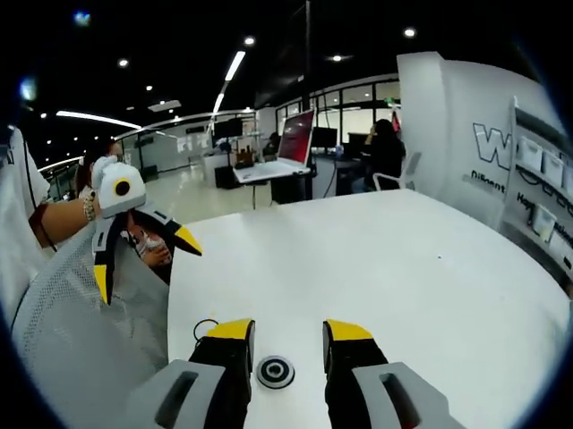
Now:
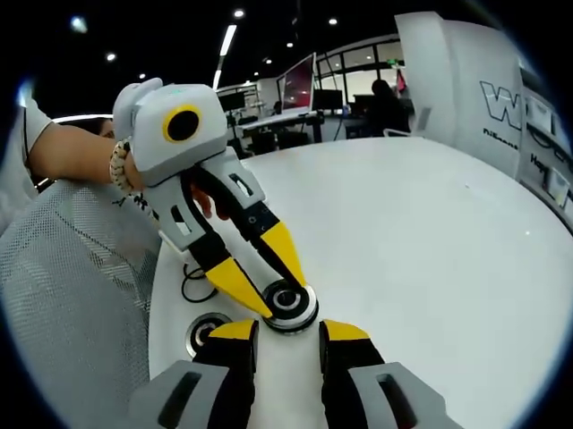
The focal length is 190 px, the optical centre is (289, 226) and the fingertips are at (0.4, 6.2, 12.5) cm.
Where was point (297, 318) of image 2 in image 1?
[282, 381]
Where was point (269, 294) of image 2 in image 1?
[263, 366]
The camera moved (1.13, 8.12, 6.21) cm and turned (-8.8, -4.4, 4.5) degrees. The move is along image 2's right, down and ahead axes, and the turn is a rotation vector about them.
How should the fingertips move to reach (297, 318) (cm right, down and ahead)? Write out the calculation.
Match in image 1: (282, 381)
Lens distortion: too large to triangulate
Estimated depth ≈ 11.4 cm
Right of the camera ≈ 0.6 cm
Down from the camera ≈ 6.0 cm
From the fingertips = (right, down, depth) - fingertips = (0.6, 6.0, 11.4) - (0.4, 6.2, 12.5) = (0.2, -0.2, -1.1) cm
Between the fingers? yes
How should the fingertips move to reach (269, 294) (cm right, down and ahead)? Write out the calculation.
Match in image 1: (263, 366)
Lens distortion: too large to triangulate
Estimated depth ≈ 13.1 cm
Right of the camera ≈ -1.5 cm
Down from the camera ≈ 4.9 cm
From the fingertips = (right, down, depth) - fingertips = (-1.5, 4.9, 13.1) - (0.4, 6.2, 12.5) = (-1.9, -1.3, 0.6) cm
Between the fingers? maybe
